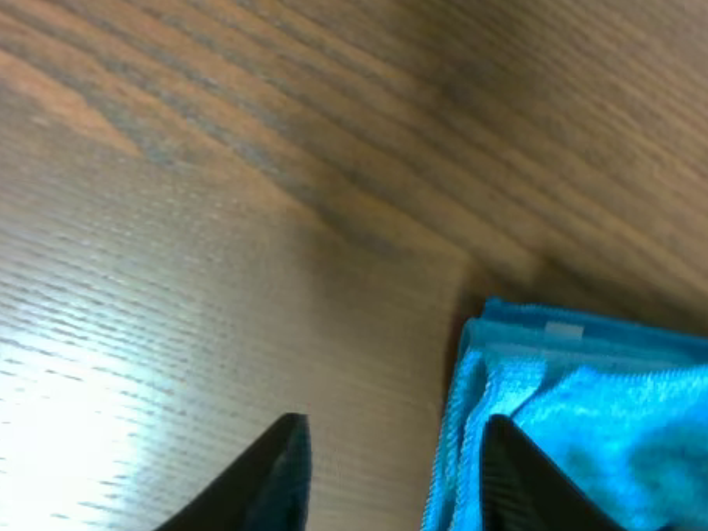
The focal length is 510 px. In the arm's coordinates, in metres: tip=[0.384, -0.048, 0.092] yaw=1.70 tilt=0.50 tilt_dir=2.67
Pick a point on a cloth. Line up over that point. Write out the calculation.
Cloth: at (643, 404)
Going straight down, the gripper lands at: (308, 334)
Offset right in the picture ≈ 0.113 m
Offset up in the picture ≈ -0.021 m
Picture right, in the arm's axes = (cos(yaw), sin(yaw)) = (cos(1.70), sin(1.70)) = (-0.129, 0.992)
Picture up, in the arm's axes = (-sin(yaw), cos(yaw)) = (-0.992, -0.129)
Move = offset right * picture right + offset up * picture up = 0.113 * (-0.129, 0.992) + (-0.021) * (-0.992, -0.129) = (0.006, 0.115) m
Target = tip + move = (0.384, -0.048) + (0.006, 0.115) = (0.390, 0.067) m
Distance to move = sqrt(0.006^2 + 0.115^2) = 0.115 m
Lined up before the move (within 0.02 m)? 0.115 >= 0.02, so no
